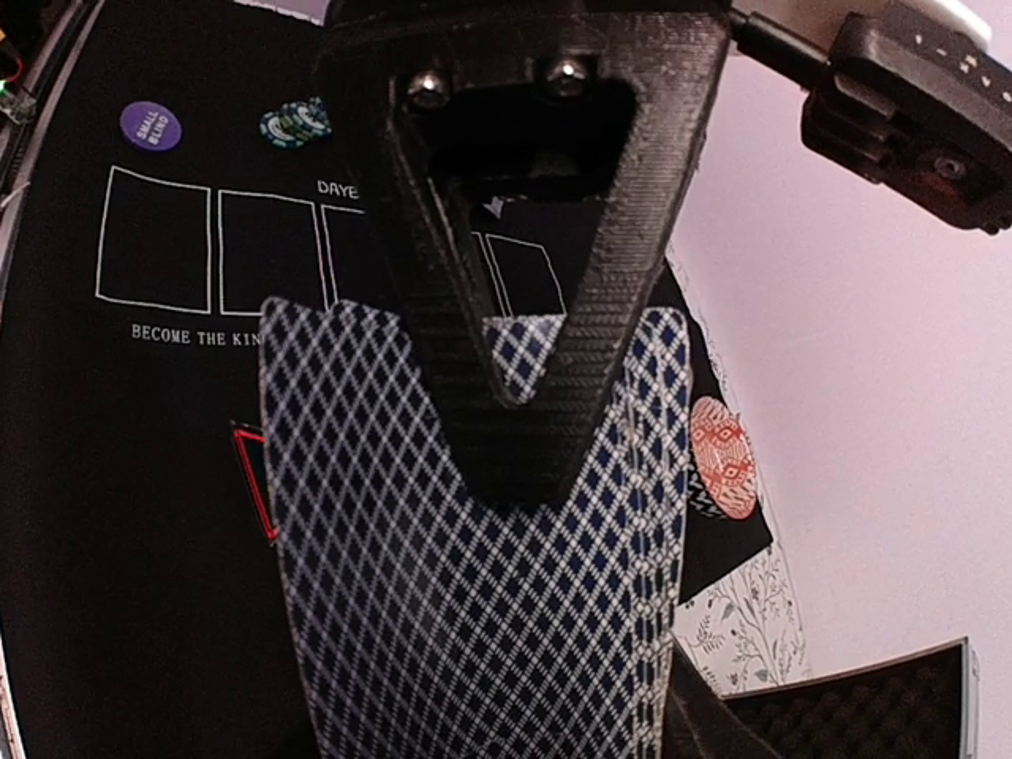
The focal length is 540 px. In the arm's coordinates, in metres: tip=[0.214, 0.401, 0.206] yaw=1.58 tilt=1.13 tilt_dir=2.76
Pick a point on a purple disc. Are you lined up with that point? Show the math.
Purple disc: pixel (149, 125)
Going straight down, the gripper lands at: (516, 652)
Error right in the image ≈ -0.161 m
Error up in the image ≈ 0.286 m
Image right, in the arm's axes = (cos(yaw), sin(yaw)) = (cos(1.58), sin(1.58)) = (-0.009, 1.000)
Image up, in the arm's axes = (-sin(yaw), cos(yaw)) = (-1.000, -0.009)
Move = error right × image right + error up × image up = -0.161 × (-0.009, 1.000) + 0.286 × (-1.000, -0.009) = (-0.285, -0.164) m
Goal = tip + move = (0.214, 0.401) + (-0.285, -0.164) = (-0.071, 0.237) m
Distance to move = √((-0.285)² + (-0.164)²) = 0.329 m
Lined up (within 0.02 m)? 0.329 ≥ 0.02, so no
